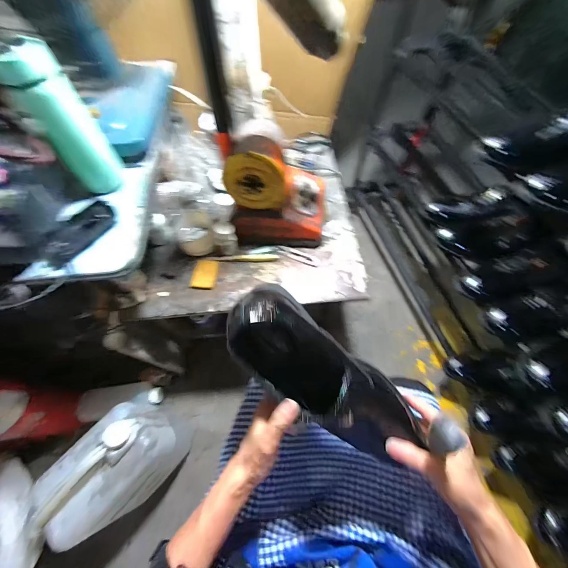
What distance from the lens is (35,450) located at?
0.71m

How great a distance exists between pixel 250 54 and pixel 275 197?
15.38 inches

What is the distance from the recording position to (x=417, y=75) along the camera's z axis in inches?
29.57

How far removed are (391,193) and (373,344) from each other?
2.061ft

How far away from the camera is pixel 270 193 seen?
52.5cm

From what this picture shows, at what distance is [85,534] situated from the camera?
0.50 metres

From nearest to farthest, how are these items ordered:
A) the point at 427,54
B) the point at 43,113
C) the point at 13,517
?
the point at 43,113 → the point at 13,517 → the point at 427,54

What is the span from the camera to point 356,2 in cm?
59.7

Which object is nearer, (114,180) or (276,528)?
(276,528)

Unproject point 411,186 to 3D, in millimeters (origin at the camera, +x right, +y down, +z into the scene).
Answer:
(505, -390, 1024)

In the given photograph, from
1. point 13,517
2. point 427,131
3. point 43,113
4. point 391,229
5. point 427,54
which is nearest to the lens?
point 43,113

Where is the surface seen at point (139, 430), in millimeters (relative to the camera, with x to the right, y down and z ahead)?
(-300, 303, 538)

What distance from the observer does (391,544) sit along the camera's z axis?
33.9cm

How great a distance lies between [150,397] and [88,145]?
67.4cm

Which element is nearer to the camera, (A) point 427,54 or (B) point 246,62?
(B) point 246,62

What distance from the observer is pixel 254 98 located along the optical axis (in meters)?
0.69

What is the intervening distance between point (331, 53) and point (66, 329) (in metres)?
0.81

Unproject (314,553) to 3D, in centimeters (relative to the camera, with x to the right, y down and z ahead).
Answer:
(3.9, 33.3, 32.6)

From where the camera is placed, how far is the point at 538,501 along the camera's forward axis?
25.89 inches

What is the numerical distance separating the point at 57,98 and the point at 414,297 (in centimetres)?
102.4

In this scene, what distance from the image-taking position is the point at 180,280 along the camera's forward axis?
1.948 feet

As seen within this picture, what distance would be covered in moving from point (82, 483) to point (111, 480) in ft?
0.18
